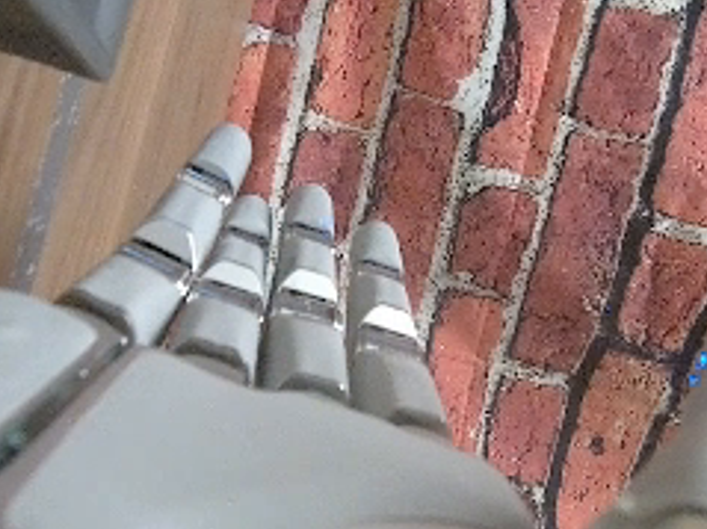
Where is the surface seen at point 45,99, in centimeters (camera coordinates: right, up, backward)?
(-10.4, 5.2, -22.5)

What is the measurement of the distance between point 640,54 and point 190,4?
1.065ft

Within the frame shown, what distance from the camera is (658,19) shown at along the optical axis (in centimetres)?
47.3

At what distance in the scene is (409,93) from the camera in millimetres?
513

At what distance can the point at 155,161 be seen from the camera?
360 millimetres

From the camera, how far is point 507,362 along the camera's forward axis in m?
0.554

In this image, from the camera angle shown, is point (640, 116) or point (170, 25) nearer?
point (170, 25)

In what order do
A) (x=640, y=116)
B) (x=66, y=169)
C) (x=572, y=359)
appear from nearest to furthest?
(x=66, y=169)
(x=640, y=116)
(x=572, y=359)

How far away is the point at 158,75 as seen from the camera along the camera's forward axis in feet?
1.083

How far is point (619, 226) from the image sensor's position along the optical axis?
0.494 metres

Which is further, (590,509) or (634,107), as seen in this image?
(590,509)

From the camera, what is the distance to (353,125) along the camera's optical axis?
53.2 centimetres

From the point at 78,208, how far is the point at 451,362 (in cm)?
35.9

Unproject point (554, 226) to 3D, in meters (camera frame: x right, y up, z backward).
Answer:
(0.157, 0.028, -0.504)

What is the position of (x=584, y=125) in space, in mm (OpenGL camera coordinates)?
(175, 97, -490)

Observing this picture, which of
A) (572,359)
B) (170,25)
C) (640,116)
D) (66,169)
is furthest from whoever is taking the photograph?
(572,359)

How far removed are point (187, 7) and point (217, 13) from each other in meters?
0.060

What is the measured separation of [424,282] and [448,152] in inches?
4.02

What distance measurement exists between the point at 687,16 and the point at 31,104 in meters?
0.449

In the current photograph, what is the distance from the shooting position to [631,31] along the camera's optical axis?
47.7cm

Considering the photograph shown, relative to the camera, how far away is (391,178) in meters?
0.528

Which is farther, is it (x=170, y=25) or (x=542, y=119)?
(x=542, y=119)
